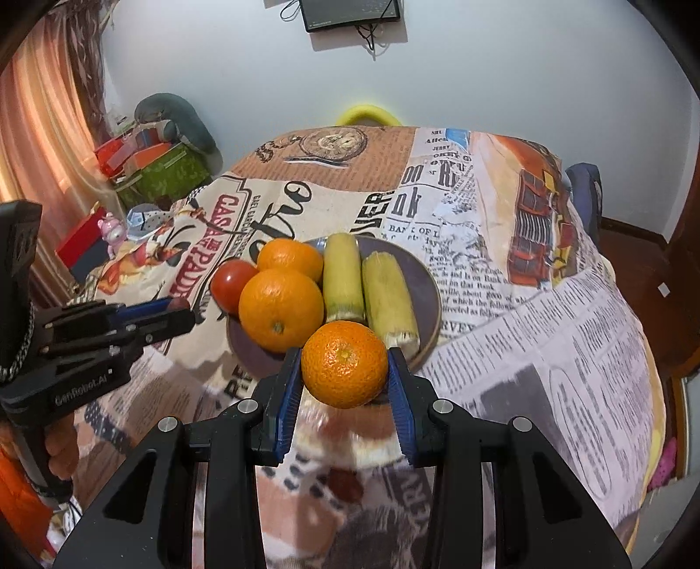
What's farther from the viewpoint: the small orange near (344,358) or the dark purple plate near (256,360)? The dark purple plate
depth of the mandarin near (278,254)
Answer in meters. 0.233 m
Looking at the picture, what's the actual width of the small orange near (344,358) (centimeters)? 3.5 cm
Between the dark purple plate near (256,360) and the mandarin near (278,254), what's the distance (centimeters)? 9.3 cm
